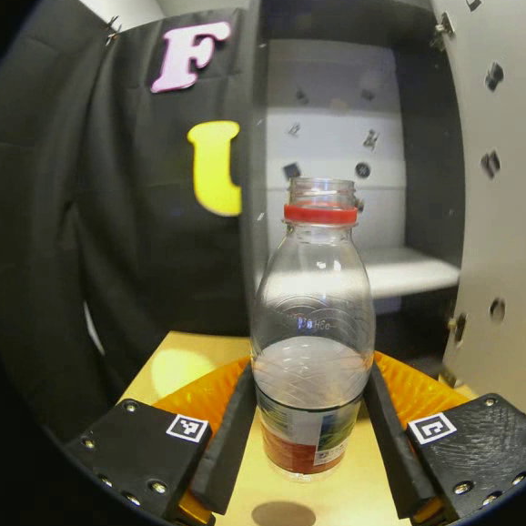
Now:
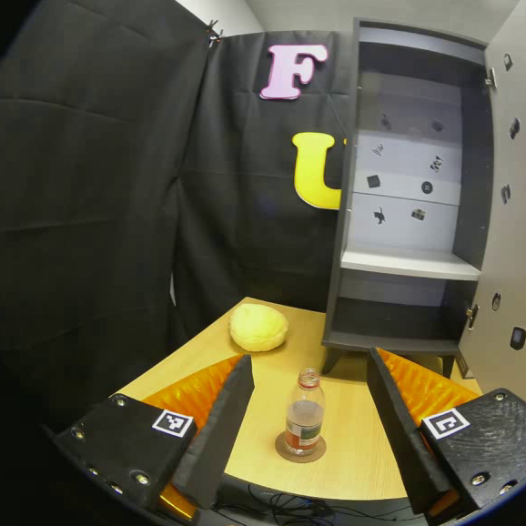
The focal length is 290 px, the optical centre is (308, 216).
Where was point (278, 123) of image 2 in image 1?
[172, 118]
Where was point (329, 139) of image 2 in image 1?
[233, 128]
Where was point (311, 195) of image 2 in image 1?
[215, 199]
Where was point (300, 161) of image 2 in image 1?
[199, 160]
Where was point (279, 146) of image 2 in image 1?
[174, 145]
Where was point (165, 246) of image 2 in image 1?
[71, 282]
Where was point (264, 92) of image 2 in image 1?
[156, 84]
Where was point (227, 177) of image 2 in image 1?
[120, 191]
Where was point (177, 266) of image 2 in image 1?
[90, 304]
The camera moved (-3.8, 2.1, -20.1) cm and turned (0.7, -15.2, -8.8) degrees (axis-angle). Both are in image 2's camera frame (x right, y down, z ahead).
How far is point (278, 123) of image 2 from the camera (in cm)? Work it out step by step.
Match in image 1: (172, 118)
Lens distortion: too large to triangulate
Depth: about 113.7 cm
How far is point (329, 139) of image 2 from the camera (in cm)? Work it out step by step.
Match in image 1: (233, 128)
Lens distortion: too large to triangulate
Depth: about 107.9 cm
